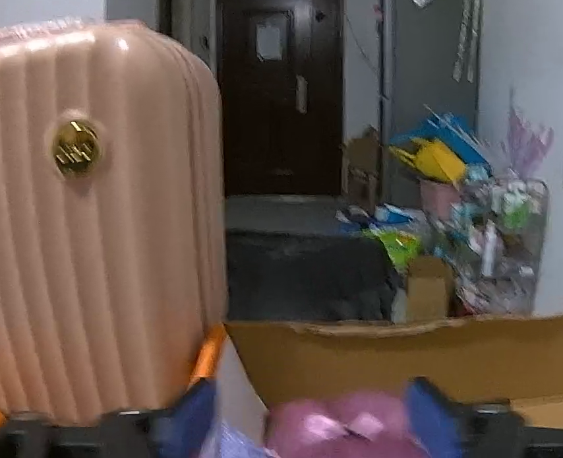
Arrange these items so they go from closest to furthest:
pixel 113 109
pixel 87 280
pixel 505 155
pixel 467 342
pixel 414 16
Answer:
pixel 113 109 → pixel 87 280 → pixel 467 342 → pixel 505 155 → pixel 414 16

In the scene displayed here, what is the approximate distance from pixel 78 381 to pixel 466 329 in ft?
0.744

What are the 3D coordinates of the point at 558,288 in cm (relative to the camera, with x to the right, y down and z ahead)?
(97.1, 19.7, 152.8)

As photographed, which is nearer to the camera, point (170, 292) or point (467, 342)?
point (170, 292)

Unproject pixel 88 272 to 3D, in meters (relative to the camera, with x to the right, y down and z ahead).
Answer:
(-0.095, 0.020, 0.229)

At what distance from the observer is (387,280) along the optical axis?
39.00 inches

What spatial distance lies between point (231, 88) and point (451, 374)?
4352 mm

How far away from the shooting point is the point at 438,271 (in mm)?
1965

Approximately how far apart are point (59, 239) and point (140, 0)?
9.493ft

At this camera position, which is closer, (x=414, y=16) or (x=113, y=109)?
(x=113, y=109)

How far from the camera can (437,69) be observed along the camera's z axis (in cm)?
255.4

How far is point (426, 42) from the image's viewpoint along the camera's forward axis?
252.2cm

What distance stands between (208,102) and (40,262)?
0.454 feet

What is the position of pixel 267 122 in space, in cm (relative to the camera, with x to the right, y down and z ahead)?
(-12.9, -97.1, 443.0)

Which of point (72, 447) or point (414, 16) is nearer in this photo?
point (72, 447)

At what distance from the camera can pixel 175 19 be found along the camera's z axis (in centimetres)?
358.9

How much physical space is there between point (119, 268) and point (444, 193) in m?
2.249

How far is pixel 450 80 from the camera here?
2564mm

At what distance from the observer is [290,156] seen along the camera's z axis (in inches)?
177.06

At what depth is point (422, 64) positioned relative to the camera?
255.6 cm

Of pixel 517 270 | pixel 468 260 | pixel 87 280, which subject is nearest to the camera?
pixel 87 280

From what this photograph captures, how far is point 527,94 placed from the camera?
1.835 meters

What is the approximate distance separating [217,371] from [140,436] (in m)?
0.154
